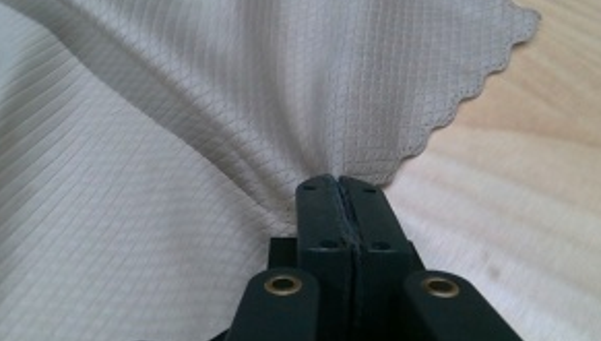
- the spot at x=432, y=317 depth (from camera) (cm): 6.4
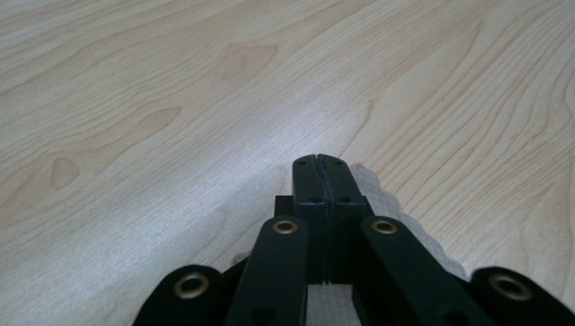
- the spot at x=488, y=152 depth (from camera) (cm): 15.8
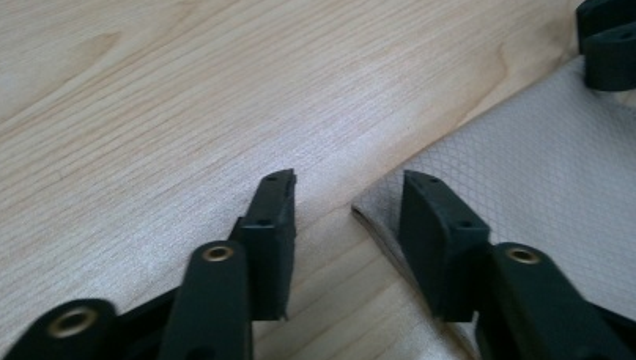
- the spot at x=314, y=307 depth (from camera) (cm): 10.3
